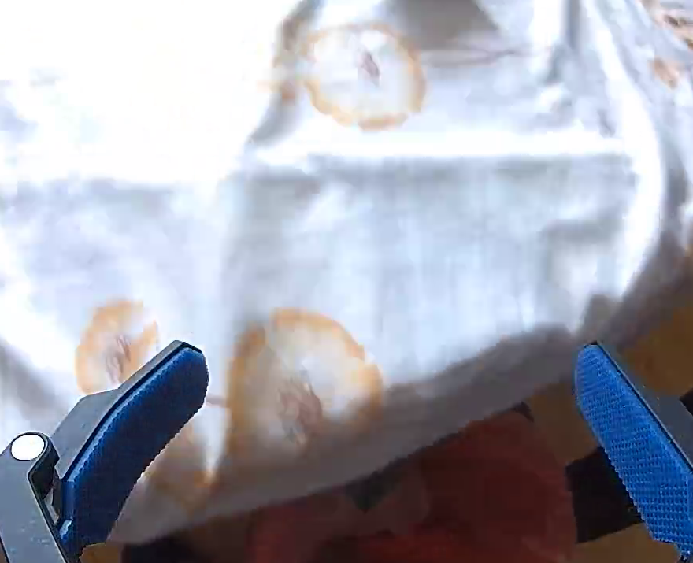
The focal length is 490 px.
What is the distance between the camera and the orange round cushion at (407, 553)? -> about 40.3 centimeters
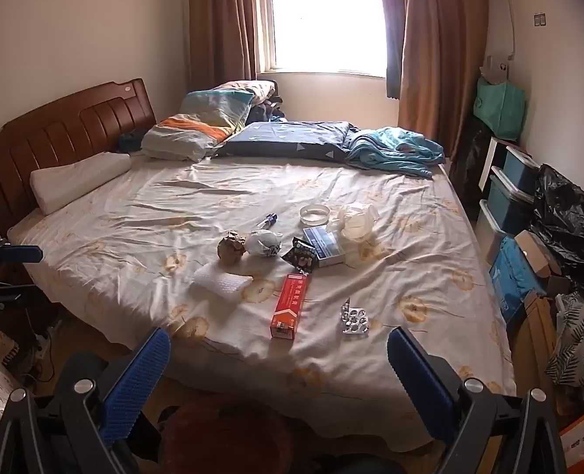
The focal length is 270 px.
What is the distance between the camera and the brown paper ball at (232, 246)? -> about 61.4 centimeters
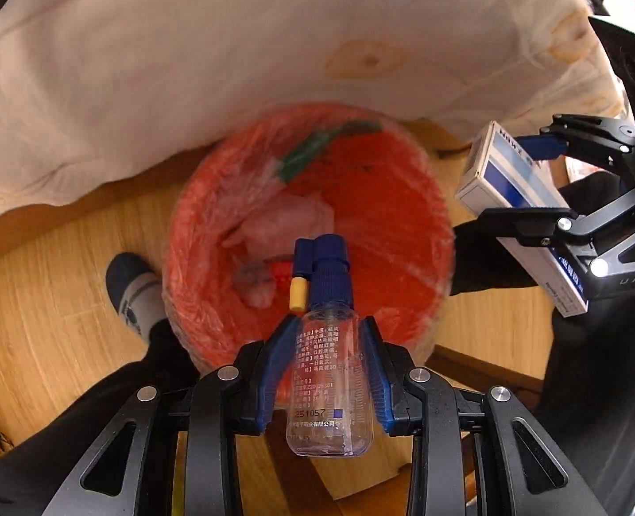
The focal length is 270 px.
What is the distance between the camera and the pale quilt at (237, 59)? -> about 10.8 centimeters
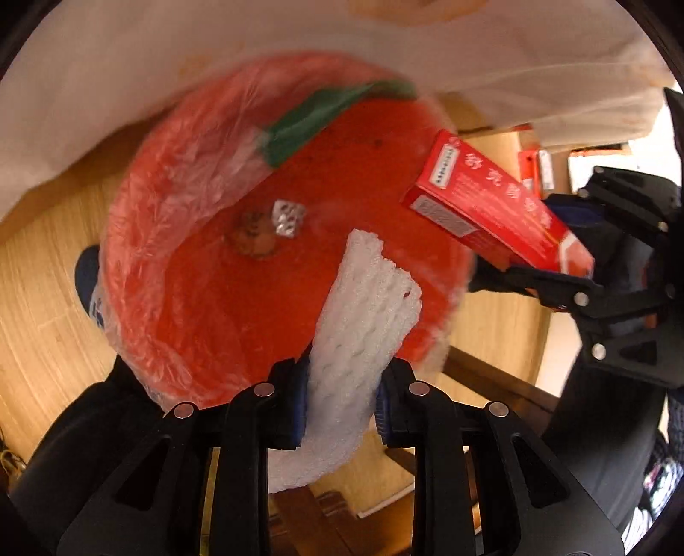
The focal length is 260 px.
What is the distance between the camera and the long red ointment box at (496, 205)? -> about 11.5 centimeters
